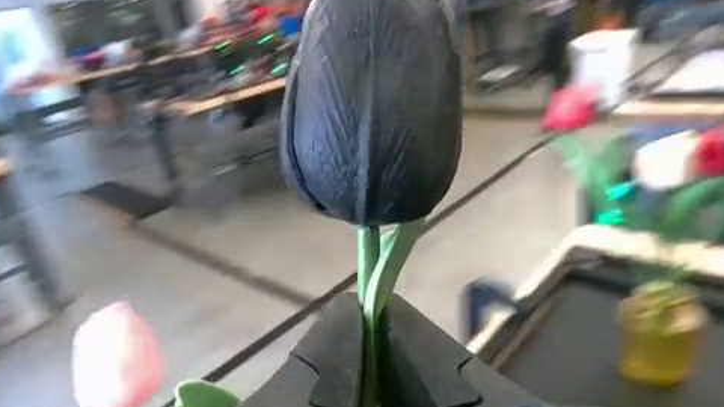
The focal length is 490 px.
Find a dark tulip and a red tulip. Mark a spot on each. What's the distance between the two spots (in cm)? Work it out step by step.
Dark tulip: at (373, 95), depth ≈ 8.4 cm
Red tulip: at (570, 110), depth ≈ 51.2 cm
Difference across the image ≈ 27.3 cm
Depth difference = 51.2 - 8.4 = 42.8 cm
Straight-line distance = √(difference across the image² + depth difference²) = √(27.3² + 42.8²) = 50.8 cm
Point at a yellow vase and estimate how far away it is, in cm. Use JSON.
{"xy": [661, 312], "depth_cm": 50.9}
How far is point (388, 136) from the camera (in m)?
0.086
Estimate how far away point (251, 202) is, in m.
3.822
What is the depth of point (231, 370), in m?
2.021
